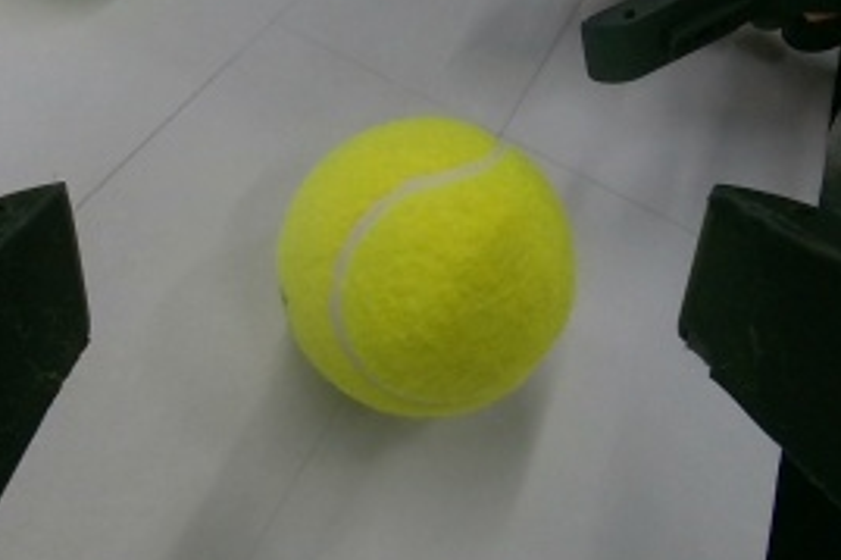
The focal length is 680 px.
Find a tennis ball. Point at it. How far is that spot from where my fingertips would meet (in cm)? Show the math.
Where the fingertips would meet: at (370, 245), depth ≈ 10.8 cm
Tennis ball: at (426, 264), depth ≈ 12.7 cm
Forward = object depth - fingertip depth = 12.7 - 10.8 = 1.9 cm
Right of the fingertips ≈ 1.1 cm
Down from the fingertips ≈ 0.3 cm
Distance = sqrt(forward^2 + right^2 + down^2) = sqrt(1.9^2 + 1.1^2 + 0.3^2) = 2.2 cm
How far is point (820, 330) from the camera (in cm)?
7.4
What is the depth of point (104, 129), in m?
0.210
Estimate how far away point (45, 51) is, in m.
0.224
